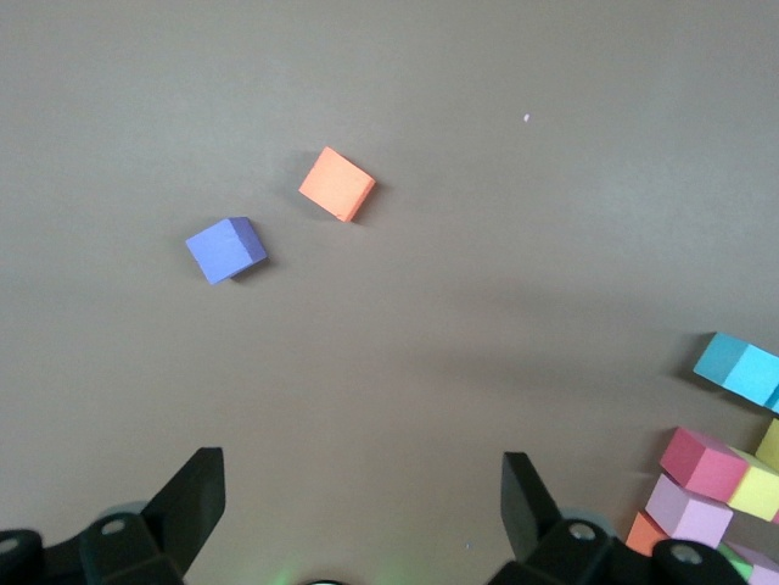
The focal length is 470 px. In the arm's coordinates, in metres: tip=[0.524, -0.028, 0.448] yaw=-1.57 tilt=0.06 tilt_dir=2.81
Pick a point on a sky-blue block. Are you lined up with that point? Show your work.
Sky-blue block: pixel (228, 246)
Where the gripper would land: (392, 294)
Offset right in the image ~ -0.190 m
Offset up in the image ~ 0.068 m
Image right, in the arm's axes = (cos(yaw), sin(yaw)) = (cos(-1.57), sin(-1.57)) = (0.001, -1.000)
Image up, in the arm's axes = (-sin(yaw), cos(yaw)) = (1.000, 0.001)
Move = offset right * image right + offset up * image up = -0.190 * (0.001, -1.000) + 0.068 * (1.000, 0.001) = (0.068, 0.190) m
Target = tip + move = (0.524, -0.028) + (0.068, 0.190) = (0.592, 0.162) m
Distance to move = sqrt(0.068**2 + 0.190**2) = 0.202 m
Lined up (within 0.02 m)? 0.202 >= 0.02, so no
